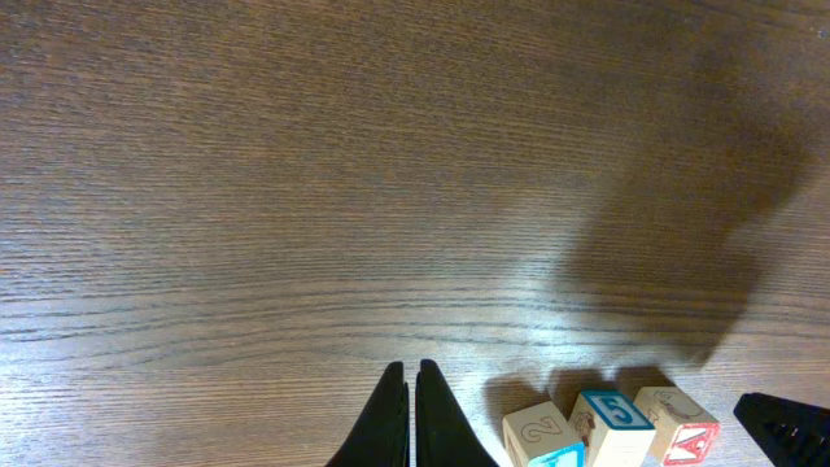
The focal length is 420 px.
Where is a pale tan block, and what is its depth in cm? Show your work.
Pixel: (540, 435)
Endpoints: (505, 434), (575, 434)
Apparent span = 575 - 505 = 70 px
Real span ≈ 3.6 cm
Distance from the camera = focal length · real span / apparent span = 420 · 3.6 / 70 = 21.6 cm
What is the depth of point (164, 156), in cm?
15.3
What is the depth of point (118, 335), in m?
0.171
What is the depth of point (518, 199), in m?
0.191
